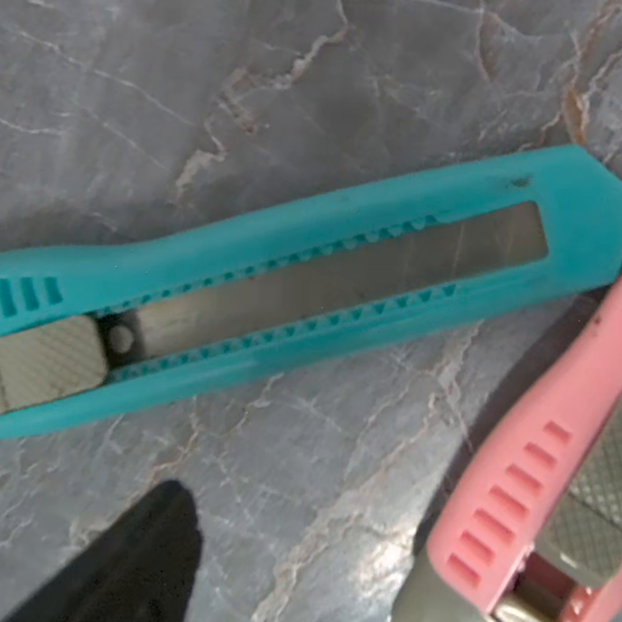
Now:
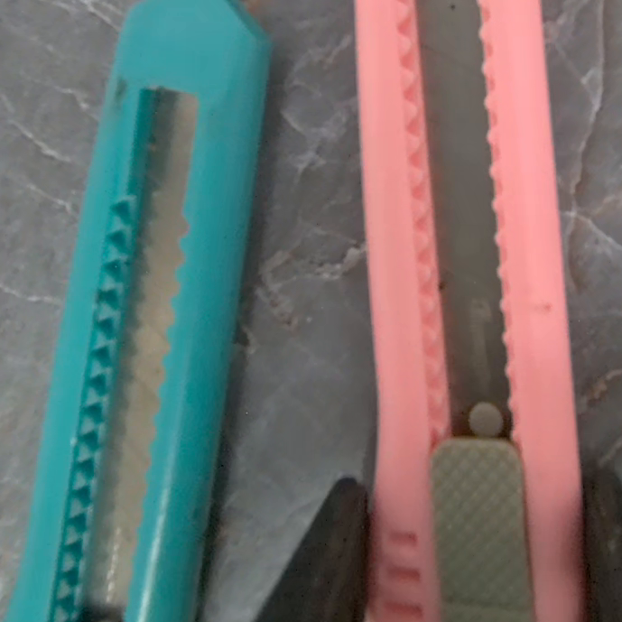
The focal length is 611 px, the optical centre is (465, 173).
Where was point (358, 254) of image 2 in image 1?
[305, 65]
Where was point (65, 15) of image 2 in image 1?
out of view
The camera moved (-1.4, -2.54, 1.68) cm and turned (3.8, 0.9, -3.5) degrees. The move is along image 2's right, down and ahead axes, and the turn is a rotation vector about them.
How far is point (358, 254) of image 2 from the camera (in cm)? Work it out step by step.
In image 1: (305, 65)
Lens distortion: small, but non-square pixels can throw off triangulation
Depth ≈ 9.8 cm
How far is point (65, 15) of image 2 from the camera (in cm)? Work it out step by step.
In image 1: out of view, so can't triangulate
Depth ≈ 10.3 cm
